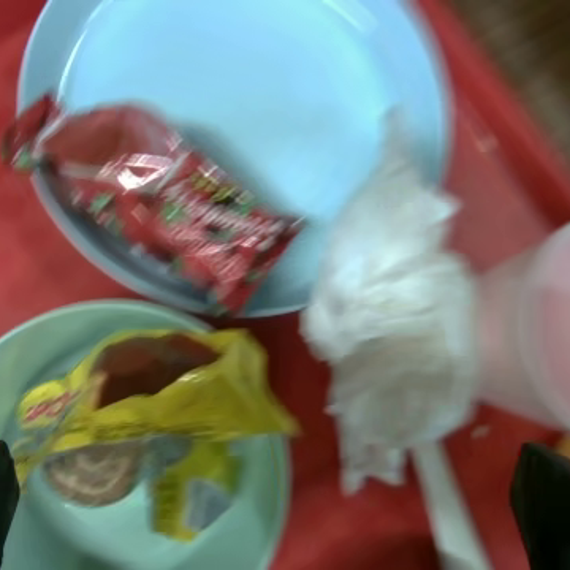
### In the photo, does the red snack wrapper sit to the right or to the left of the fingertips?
Left

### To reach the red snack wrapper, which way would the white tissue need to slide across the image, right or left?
Left

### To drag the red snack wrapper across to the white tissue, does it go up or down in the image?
Down

